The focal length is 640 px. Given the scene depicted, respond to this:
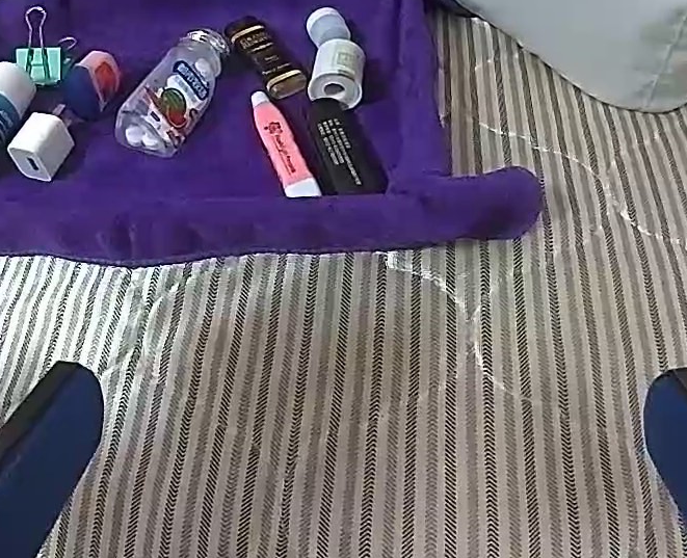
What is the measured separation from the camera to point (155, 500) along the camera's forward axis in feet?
0.82

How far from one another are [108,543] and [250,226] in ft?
0.51

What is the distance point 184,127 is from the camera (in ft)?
1.12

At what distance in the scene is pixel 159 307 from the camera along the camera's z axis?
301 millimetres

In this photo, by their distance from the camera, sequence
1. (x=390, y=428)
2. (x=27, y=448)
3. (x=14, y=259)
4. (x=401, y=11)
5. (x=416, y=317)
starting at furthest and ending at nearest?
(x=401, y=11)
(x=14, y=259)
(x=416, y=317)
(x=390, y=428)
(x=27, y=448)

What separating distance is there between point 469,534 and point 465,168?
18.6 cm

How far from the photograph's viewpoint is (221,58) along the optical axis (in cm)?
36.0

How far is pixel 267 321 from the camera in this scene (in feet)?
0.96

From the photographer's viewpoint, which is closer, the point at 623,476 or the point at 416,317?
the point at 623,476

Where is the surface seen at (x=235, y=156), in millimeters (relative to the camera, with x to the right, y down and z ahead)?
(-59, -66, 341)

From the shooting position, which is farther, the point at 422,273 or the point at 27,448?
the point at 422,273

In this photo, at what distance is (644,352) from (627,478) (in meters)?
0.06

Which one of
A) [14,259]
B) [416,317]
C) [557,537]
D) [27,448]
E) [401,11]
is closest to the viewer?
[27,448]

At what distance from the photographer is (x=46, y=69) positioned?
38.4 centimetres

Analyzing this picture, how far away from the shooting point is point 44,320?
0.30 metres

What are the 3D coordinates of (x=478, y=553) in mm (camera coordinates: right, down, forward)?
(50, 108, 230)

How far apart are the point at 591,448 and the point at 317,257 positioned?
0.503 feet

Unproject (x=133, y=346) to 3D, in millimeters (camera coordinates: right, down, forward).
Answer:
(-99, 34, 291)

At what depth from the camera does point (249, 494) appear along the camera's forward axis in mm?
250

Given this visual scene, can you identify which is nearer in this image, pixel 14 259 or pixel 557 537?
pixel 557 537

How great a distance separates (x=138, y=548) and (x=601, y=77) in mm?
336

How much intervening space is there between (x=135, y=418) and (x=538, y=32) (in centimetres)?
29.8

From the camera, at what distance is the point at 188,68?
1.111 ft
